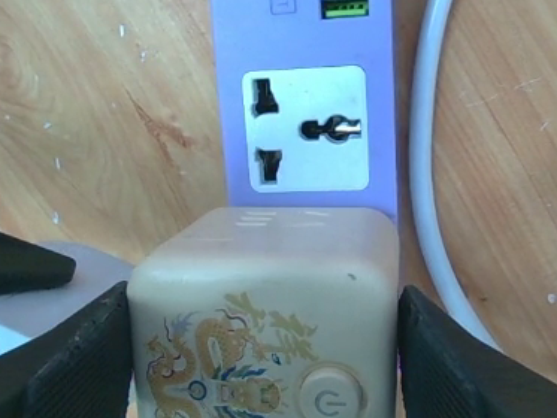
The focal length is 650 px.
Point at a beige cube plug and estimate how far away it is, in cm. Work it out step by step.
Pixel: (262, 293)
Opposite edges: (135, 354), (394, 360)
Size in pixels = √((394 - 135)² + (360 - 354)²) = 259 px
Real size ≈ 5.4 cm
Depth = focal length × real size / size in pixels = 650 × 5.4 / 259 = 13.6 cm
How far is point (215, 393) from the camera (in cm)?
13.4
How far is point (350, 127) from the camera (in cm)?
17.5
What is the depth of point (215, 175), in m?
0.221
